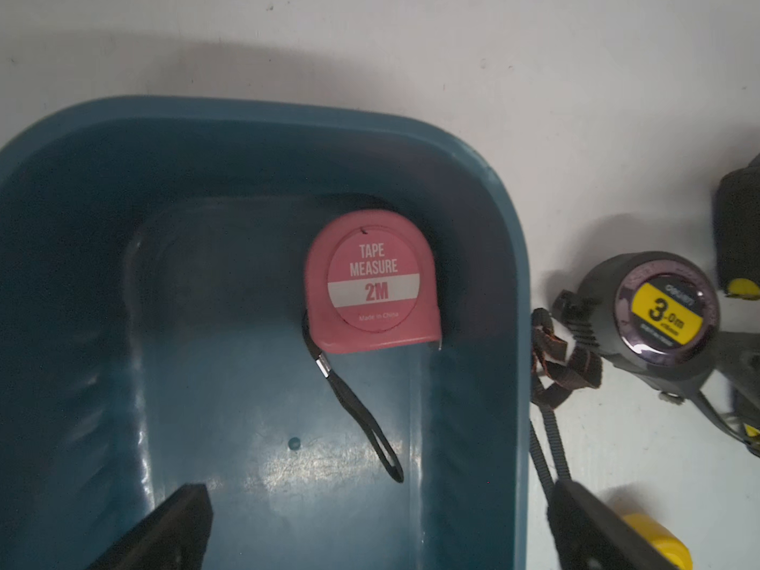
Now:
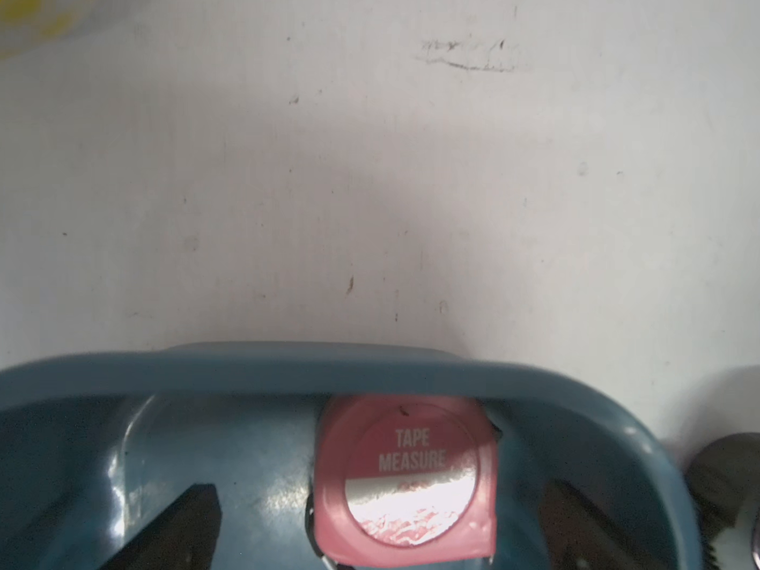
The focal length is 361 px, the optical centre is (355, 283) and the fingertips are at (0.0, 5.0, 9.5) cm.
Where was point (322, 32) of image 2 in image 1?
out of view
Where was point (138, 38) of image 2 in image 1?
out of view
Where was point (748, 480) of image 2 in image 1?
[610, 274]
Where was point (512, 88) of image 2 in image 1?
[428, 3]
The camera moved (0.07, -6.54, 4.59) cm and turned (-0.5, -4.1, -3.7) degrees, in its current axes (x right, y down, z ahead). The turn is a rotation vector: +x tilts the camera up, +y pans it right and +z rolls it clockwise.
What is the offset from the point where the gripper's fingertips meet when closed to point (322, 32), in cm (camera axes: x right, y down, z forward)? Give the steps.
Match in image 1: out of view, so can't triangulate
Depth by eye ≈ 12.4 cm
Right of the camera ≈ -1.1 cm
Down from the camera ≈ -8.1 cm
Offset = (right, down, depth) - fingertips = (-1.1, -8.1, 12.4) - (0.0, 5.0, 9.5) = (-1.1, -13.1, 2.9) cm
Between the fingers? no
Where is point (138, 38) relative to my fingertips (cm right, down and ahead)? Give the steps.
Match in image 1: out of view, so can't triangulate
Depth by eye ≈ 11.5 cm
Right of the camera ≈ -7.0 cm
Down from the camera ≈ -7.4 cm
Offset = (right, down, depth) - fingertips = (-7.0, -7.4, 11.5) - (0.0, 5.0, 9.5) = (-7.0, -12.4, 2.0) cm
Between the fingers? no
